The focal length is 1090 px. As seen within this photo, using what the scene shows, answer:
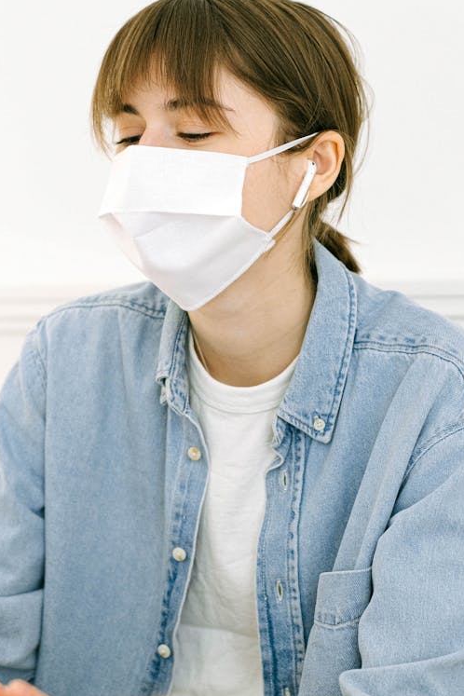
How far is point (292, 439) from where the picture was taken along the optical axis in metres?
1.10

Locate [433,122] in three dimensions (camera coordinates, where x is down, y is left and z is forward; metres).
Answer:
(-0.31, -0.28, 1.51)

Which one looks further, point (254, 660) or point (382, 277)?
point (382, 277)

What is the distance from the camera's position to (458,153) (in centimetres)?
150

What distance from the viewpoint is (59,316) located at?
1.29m

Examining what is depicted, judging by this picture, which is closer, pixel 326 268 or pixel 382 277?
pixel 326 268

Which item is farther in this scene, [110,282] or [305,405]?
[110,282]

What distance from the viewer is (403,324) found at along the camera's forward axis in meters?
1.13

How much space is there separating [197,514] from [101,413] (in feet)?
0.57

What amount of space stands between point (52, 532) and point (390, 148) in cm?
74

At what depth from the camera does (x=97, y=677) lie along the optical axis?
118 centimetres

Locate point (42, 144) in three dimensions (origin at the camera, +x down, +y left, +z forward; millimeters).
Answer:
(-339, 317, 1822)

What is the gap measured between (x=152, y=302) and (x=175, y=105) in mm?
262

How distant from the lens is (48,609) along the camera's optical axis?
116 cm

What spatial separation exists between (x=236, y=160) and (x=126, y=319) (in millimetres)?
251

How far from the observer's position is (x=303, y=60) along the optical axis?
1146 mm

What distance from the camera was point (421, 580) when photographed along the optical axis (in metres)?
0.91

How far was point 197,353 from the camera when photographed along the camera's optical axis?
1.23 meters

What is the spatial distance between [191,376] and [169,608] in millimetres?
258

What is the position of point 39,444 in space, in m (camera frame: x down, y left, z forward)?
(0.11, 0.22, 1.21)

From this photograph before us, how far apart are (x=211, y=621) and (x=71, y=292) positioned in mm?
736
